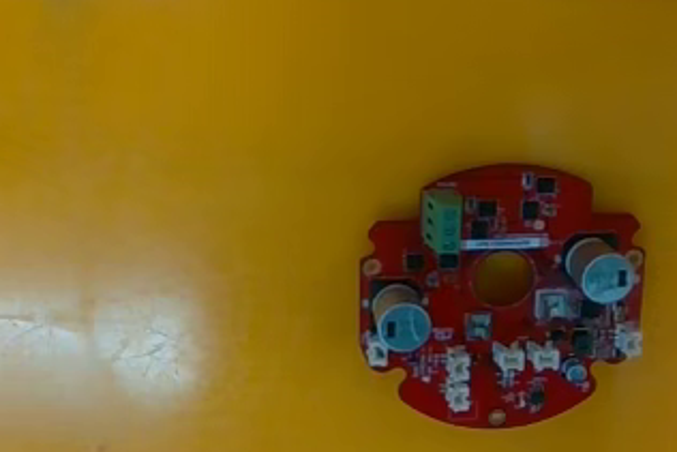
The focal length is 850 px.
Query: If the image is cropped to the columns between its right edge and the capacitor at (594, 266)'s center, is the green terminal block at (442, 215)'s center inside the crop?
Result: no
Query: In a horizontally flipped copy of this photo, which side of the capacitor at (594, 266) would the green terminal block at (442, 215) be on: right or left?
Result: right
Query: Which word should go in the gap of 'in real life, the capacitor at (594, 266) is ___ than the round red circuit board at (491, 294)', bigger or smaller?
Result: smaller
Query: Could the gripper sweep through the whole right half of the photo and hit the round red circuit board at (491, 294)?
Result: yes
